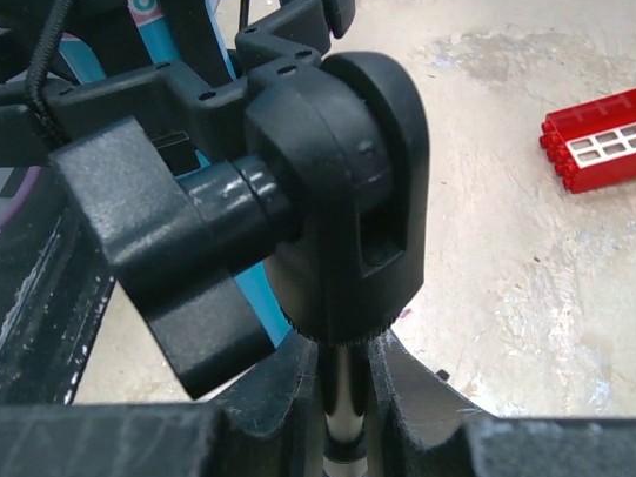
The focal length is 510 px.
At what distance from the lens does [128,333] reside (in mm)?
372

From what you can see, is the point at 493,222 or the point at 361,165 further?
the point at 493,222

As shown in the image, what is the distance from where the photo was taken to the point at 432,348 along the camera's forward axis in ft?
1.109

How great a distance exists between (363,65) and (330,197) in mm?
21

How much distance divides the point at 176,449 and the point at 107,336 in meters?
0.372

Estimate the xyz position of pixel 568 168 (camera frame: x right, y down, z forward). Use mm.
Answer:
(194, -54, 385)

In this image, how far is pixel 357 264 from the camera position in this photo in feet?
0.279

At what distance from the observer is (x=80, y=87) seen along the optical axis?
0.479 ft

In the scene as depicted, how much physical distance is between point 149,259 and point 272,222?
19 millimetres

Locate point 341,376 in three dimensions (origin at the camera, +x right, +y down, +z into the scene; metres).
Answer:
(0.004, 0.025, 0.092)

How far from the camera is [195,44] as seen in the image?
0.582 feet

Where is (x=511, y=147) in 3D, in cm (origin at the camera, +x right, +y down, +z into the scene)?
(16.8, -7.9, 43.5)

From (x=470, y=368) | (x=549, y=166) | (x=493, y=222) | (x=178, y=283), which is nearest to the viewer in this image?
(x=178, y=283)

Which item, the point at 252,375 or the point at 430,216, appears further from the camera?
the point at 430,216

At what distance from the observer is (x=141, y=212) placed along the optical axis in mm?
77

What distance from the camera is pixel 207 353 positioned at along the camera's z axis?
0.078m

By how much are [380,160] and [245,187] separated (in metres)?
0.021

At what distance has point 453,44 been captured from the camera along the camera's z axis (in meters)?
0.524

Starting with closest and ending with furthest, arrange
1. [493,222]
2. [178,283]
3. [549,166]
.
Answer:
[178,283] → [493,222] → [549,166]

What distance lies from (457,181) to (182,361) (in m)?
0.374

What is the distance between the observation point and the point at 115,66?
175 millimetres

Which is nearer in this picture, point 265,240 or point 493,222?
point 265,240

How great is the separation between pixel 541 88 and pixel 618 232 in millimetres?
170
